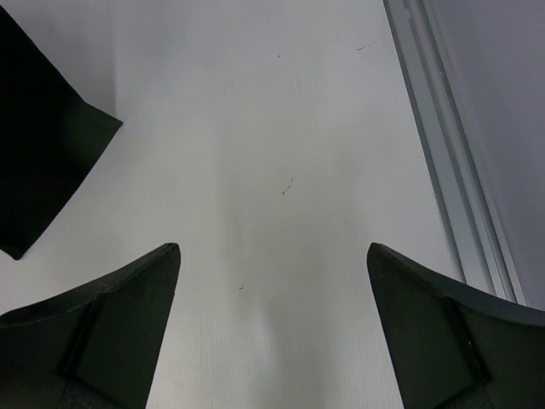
what is distance of the spot at pixel <185, 130> to the camera
Report lengths in centimetres. about 43.2 centimetres
What depth would a depth sensor at the camera report for the spot at pixel <196, 135>? Report lengths in centimetres. about 43.0 centimetres
What's the z-distance of the spot at pixel <459, 164> from the camera? Report lengths in centimetres. about 40.6 centimetres
the spot at pixel <455, 89> further from lens than the spot at pixel <521, 273> yes
What's the length of the vector from the spot at pixel <334, 20> to the spot at pixel <248, 170>? Report lengths in centimetres. about 25.3 centimetres
Using depth, how far is the spot at pixel <459, 164> from the spot at pixel <185, 130>? Report lengths in centimetres. about 34.7 centimetres
Tell me the distance from the viewpoint to the spot at pixel <334, 20>. Report lengths in centimetres. about 46.8 centimetres
What's the 3D distance the spot at pixel <196, 135> to the spot at pixel <455, 89>? Report lengths in centimetres. about 34.6 centimetres
